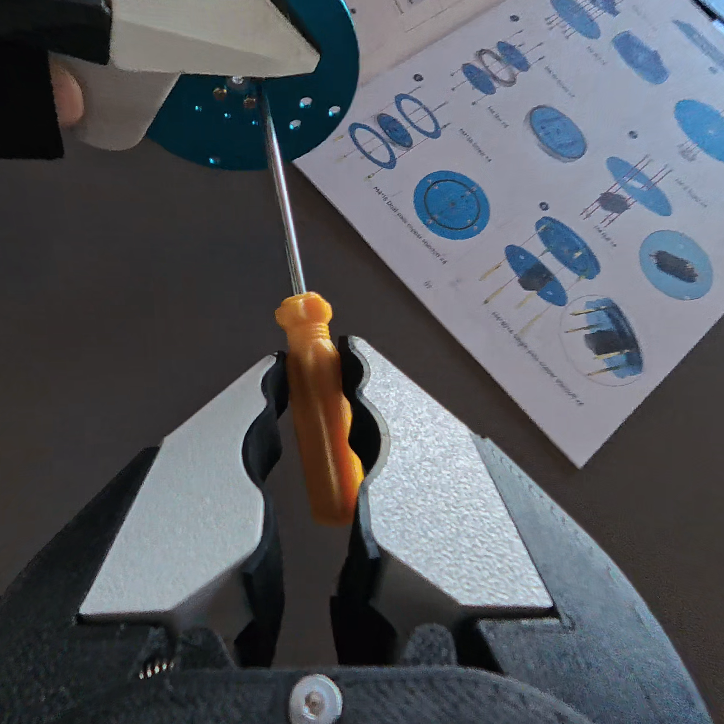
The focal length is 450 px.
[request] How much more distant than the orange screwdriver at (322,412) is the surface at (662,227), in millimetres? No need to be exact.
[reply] 132 millimetres
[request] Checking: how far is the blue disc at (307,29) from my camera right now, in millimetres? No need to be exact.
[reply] 140 millimetres
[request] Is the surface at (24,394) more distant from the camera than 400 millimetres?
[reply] No
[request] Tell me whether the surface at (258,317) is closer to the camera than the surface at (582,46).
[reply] Yes
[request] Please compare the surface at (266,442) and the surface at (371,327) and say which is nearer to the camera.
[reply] The surface at (266,442)
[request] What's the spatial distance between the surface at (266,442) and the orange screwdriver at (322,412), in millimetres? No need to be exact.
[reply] 29 millimetres
